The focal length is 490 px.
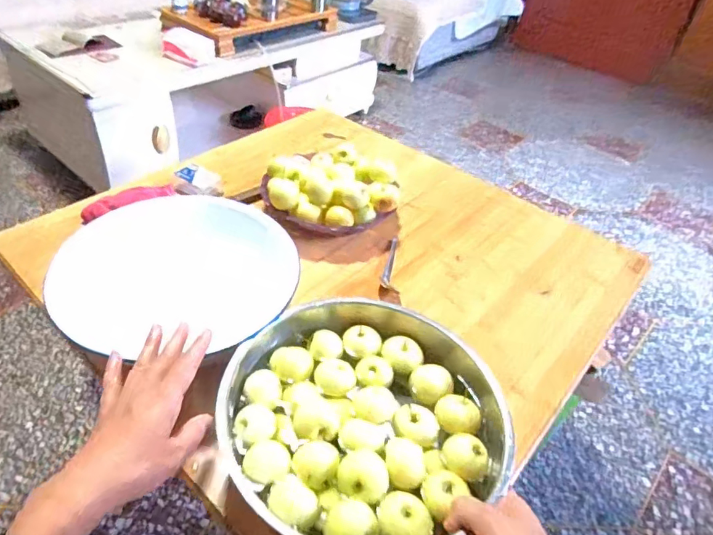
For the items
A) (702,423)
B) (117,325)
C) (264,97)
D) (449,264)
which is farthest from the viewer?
(264,97)

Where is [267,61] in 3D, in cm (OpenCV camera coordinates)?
(-33.7, -77.7, 181.2)

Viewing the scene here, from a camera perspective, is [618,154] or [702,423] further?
[618,154]

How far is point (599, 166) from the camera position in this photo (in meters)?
2.335

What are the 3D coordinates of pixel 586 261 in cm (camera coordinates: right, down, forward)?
(37.8, -1.0, 84.3)

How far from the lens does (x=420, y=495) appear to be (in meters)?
0.456

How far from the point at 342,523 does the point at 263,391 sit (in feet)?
0.511

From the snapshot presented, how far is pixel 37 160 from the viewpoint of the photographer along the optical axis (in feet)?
6.093

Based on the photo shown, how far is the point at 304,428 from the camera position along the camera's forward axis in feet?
1.577

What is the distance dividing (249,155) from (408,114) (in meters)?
1.759

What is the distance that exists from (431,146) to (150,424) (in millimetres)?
2151

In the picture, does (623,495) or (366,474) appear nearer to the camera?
(366,474)

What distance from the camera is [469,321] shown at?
0.721 m

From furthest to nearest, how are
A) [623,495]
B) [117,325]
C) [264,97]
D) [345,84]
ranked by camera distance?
1. [345,84]
2. [264,97]
3. [623,495]
4. [117,325]

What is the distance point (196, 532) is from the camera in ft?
3.061

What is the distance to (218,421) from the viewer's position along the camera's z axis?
447 mm

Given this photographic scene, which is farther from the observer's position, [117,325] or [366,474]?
[117,325]

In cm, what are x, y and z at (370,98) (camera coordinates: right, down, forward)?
(6.6, -85.5, 247.8)

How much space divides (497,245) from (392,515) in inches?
21.12

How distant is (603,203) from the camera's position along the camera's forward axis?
83.51 inches

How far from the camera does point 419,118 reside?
2.565 metres

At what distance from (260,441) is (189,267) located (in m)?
0.281

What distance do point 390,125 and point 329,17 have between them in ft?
2.238
